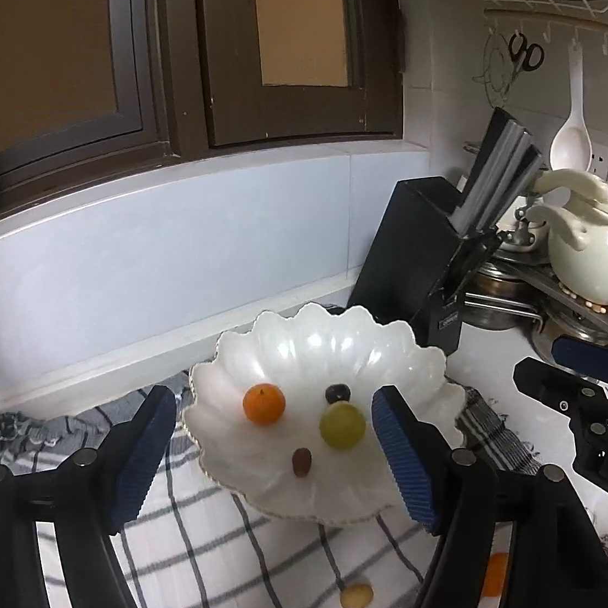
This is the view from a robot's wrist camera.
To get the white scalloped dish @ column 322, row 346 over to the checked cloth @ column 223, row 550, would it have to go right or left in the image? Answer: Left.
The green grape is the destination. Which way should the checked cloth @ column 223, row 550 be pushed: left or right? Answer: Right.
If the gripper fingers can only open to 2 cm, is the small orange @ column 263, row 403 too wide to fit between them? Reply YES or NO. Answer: YES.
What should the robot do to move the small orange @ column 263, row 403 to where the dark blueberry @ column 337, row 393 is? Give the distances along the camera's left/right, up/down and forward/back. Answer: Right: 8.0 cm, up: 0.5 cm, forward: 1.7 cm.
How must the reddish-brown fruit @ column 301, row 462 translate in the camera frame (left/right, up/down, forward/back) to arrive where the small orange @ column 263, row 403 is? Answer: Left: 3.7 cm, up: 4.8 cm, forward: 4.2 cm.
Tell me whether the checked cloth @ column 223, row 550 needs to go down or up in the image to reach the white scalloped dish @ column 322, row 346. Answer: Up.
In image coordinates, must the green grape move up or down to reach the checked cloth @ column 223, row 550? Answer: Down.
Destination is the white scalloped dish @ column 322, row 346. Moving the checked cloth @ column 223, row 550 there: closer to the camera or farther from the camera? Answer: Farther.
